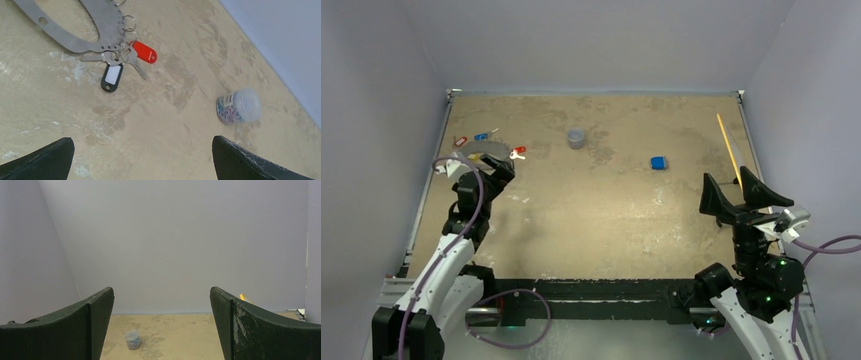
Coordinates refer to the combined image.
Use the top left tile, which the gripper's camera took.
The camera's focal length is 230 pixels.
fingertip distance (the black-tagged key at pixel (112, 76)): 0.166m
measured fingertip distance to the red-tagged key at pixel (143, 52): 0.211m
